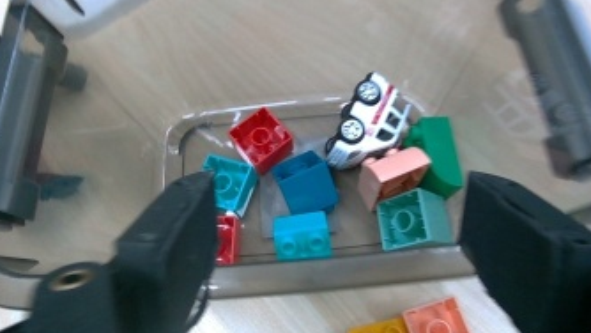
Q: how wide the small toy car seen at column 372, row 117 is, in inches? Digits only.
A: 1.5
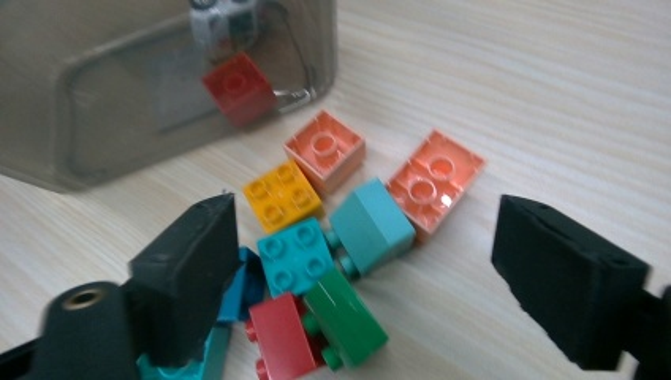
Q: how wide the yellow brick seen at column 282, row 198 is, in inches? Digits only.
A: 1.2
